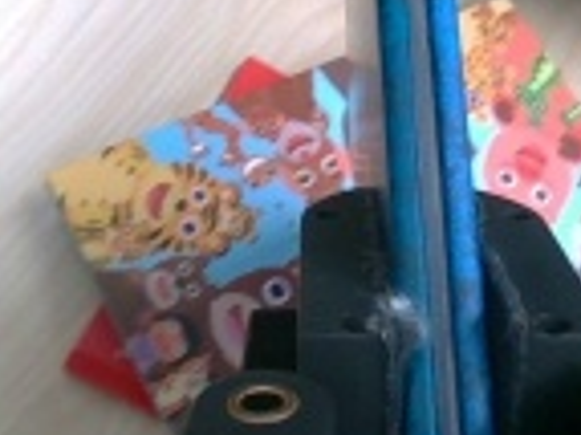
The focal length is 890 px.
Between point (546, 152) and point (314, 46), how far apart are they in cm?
13.1

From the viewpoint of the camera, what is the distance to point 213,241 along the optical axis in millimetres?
383

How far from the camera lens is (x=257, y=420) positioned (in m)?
0.070

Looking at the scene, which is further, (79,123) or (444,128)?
(79,123)

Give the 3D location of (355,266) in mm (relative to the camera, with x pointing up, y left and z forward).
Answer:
(-5, -7, 90)

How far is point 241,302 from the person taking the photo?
0.376 m

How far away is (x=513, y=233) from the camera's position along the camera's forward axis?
0.093m

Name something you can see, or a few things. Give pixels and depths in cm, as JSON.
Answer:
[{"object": "colourful book", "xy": [188, 221], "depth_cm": 38.4}]

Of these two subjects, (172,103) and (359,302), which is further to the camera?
(172,103)

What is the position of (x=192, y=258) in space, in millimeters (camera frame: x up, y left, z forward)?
(-17, 41, 378)

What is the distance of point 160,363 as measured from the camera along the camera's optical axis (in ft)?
1.181

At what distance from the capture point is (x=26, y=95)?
42.2 cm

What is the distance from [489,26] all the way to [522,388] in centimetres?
40.4

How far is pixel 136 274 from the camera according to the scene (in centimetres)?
37.1

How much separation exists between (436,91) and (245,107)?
328mm

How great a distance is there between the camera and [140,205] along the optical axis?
382 mm

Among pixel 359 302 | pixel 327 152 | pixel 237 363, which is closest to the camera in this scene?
pixel 359 302

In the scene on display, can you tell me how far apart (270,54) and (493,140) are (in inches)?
4.82
